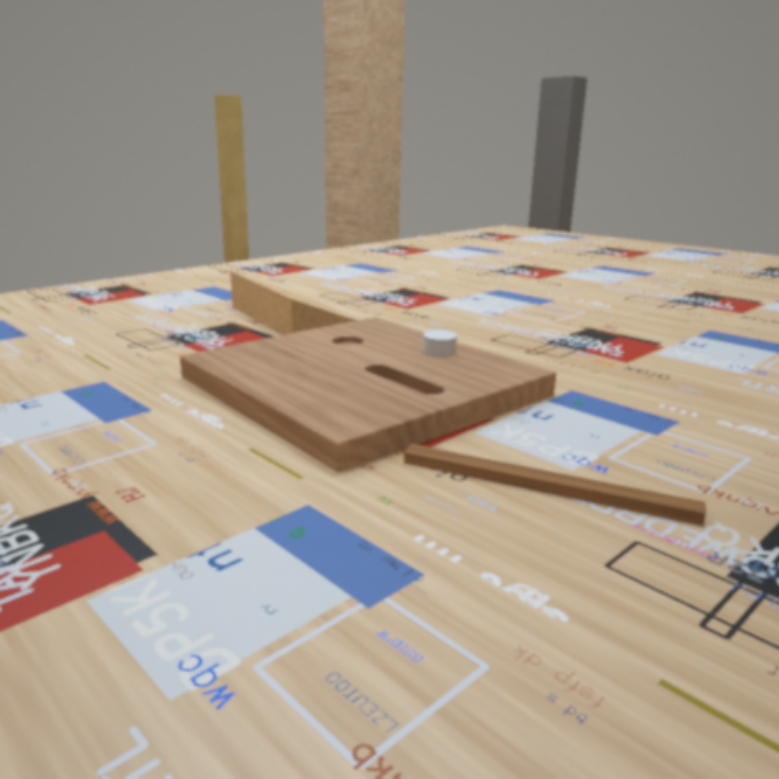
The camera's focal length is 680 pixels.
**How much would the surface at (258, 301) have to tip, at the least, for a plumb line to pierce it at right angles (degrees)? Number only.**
90

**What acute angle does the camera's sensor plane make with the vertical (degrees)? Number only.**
20

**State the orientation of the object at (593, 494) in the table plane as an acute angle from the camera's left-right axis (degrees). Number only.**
23

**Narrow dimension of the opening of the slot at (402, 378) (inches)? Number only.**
0.5

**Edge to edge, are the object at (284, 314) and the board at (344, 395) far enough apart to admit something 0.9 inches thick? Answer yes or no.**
no

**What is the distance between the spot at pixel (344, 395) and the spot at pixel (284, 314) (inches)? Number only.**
5.4

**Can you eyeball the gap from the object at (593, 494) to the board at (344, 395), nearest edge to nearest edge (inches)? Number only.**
0.2

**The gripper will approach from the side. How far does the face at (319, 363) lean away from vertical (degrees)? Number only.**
90

